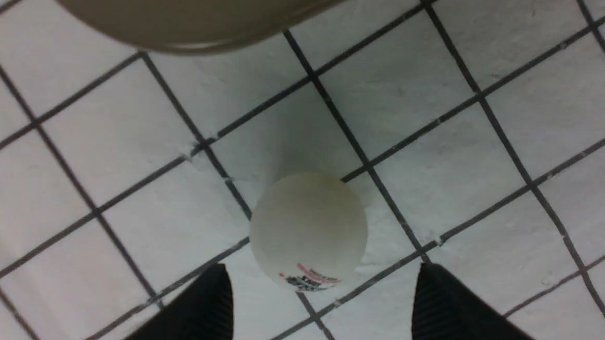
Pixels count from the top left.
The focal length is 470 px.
> nearer the camera? the spot at pixel (586, 291) or the box at (198, 18)
The box at (198, 18).
> How far is the spot at pixel (336, 311) located from the box at (198, 18)?
13.0 cm.
> ok so the tablecloth at (447, 117) and the spot at pixel (246, 12), which one is further away from the camera in this shot
The tablecloth at (447, 117).
> At what distance from the camera does the spot at pixel (501, 41) appear?
17.6 cm.
> Give the depth of the spot at pixel (314, 40) relative to the camera.
17.7 cm.
